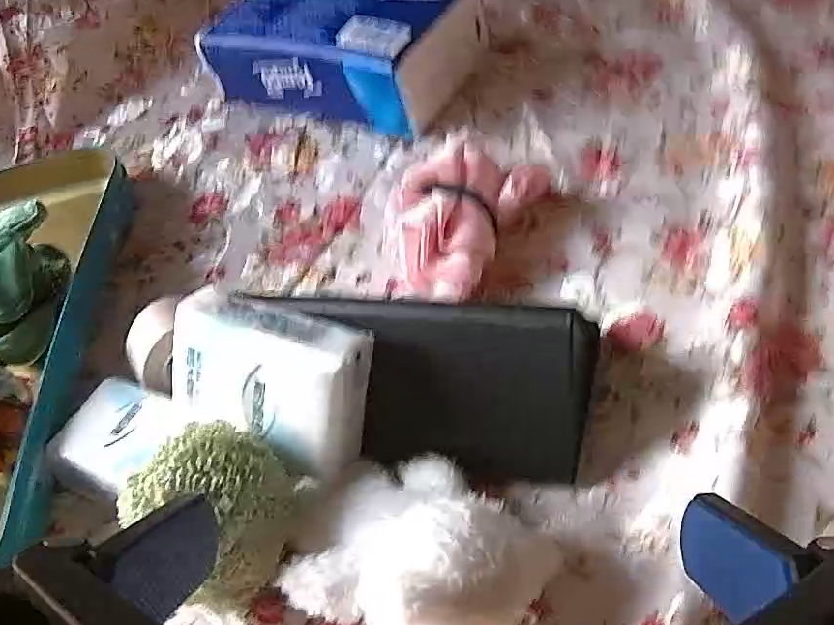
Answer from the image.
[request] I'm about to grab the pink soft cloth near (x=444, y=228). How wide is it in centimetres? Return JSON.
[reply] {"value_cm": 5.4}
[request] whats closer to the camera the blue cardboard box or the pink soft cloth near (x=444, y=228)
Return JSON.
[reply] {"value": "pink soft cloth"}
